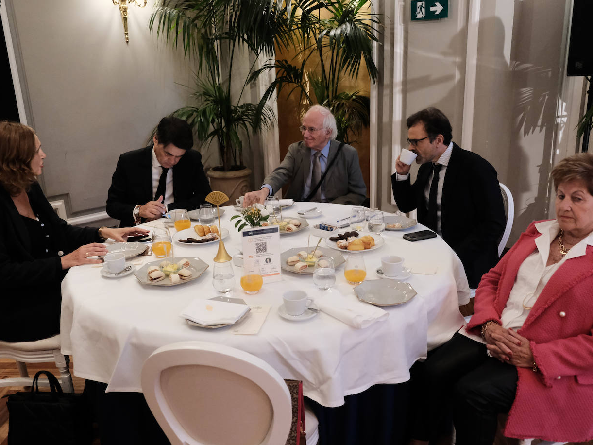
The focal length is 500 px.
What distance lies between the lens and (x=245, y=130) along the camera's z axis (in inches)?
201

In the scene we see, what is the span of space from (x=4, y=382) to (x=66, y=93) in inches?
101

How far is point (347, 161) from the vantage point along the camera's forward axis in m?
3.45

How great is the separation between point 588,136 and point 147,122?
11.8 feet

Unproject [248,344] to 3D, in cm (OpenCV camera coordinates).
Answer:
(-14, 36, 146)

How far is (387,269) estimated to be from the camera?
1814 mm

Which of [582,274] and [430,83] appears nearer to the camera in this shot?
[582,274]

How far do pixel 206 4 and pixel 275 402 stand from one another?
13.1 ft

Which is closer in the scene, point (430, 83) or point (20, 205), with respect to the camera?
point (20, 205)

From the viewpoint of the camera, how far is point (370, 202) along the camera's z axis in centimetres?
478

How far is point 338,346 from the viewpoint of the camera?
147 cm

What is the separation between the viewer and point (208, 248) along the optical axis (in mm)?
2231

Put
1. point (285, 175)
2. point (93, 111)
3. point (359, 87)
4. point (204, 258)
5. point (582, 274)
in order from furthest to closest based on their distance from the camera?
1. point (359, 87)
2. point (93, 111)
3. point (285, 175)
4. point (204, 258)
5. point (582, 274)

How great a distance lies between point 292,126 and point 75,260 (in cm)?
385

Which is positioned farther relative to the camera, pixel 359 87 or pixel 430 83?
pixel 359 87

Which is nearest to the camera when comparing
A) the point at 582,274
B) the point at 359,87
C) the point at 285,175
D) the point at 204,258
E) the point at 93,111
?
the point at 582,274

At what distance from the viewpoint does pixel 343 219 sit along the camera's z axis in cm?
243

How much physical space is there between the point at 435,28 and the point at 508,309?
2.78 m

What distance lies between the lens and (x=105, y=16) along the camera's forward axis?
415cm

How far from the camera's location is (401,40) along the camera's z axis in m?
4.03

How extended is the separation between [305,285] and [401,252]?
511 millimetres

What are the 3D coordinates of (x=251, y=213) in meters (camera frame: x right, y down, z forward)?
(-0.19, -0.04, 2.17)

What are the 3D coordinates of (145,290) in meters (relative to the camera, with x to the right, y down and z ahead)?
(-0.54, 0.24, 1.80)
